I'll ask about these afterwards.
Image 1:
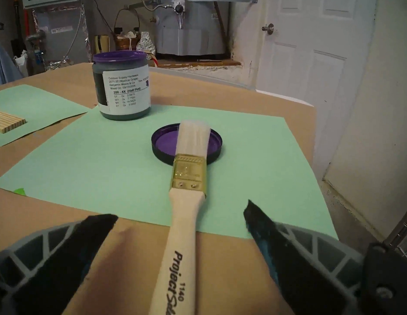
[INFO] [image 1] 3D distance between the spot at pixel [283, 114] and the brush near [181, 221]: 26.0 cm
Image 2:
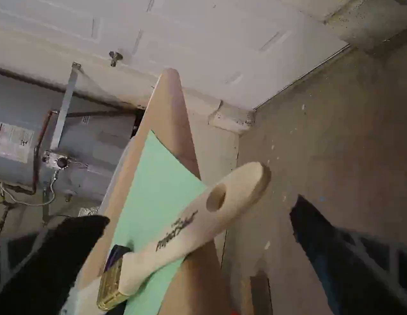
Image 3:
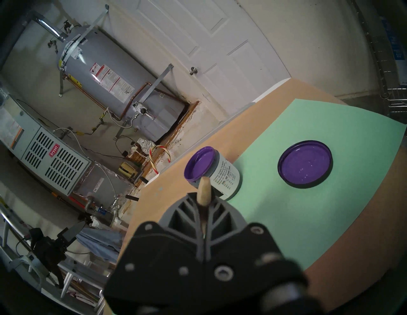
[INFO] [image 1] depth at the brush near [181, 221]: 12.9 cm
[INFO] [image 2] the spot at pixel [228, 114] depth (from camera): 183.4 cm
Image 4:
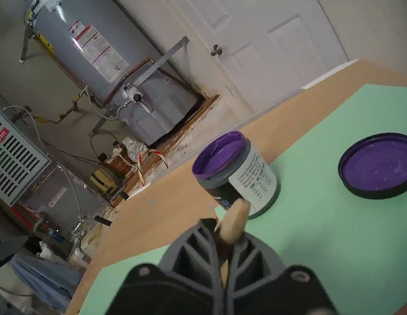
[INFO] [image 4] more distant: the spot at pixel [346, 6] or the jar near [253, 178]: the spot at pixel [346, 6]
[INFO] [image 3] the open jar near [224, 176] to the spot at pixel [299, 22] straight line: 92.3 cm
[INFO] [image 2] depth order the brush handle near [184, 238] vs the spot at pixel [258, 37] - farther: the spot at pixel [258, 37]
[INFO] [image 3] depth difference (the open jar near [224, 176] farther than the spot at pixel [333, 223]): 10.7 cm
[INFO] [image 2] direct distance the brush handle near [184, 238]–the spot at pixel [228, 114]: 173.6 cm
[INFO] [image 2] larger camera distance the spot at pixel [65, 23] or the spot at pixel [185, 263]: the spot at pixel [65, 23]
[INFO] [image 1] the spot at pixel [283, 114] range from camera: 32.5 cm
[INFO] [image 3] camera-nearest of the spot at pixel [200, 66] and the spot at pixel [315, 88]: the spot at pixel [315, 88]
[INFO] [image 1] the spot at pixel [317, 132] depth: 112.9 cm
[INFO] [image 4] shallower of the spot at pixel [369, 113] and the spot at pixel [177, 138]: the spot at pixel [369, 113]
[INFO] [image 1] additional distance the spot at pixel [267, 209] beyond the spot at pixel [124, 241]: 3.6 cm
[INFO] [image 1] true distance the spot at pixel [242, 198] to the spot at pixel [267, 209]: 2.0 cm
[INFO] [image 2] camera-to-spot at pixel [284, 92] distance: 160.9 cm
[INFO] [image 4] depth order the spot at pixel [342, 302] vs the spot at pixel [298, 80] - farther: the spot at pixel [298, 80]
